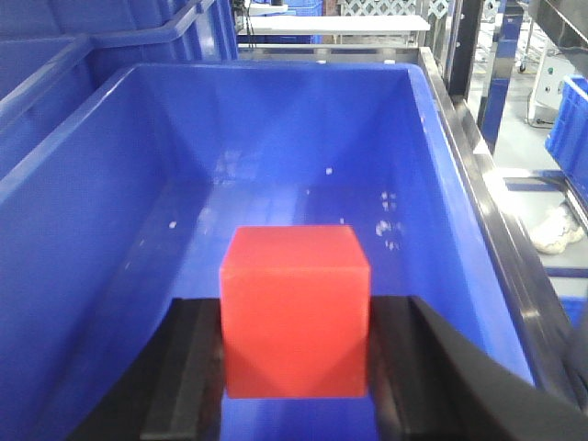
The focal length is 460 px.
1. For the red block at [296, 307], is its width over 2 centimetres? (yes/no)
Yes.
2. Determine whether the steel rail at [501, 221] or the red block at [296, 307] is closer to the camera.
The red block.
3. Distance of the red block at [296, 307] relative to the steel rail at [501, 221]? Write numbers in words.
Forty-eight centimetres.
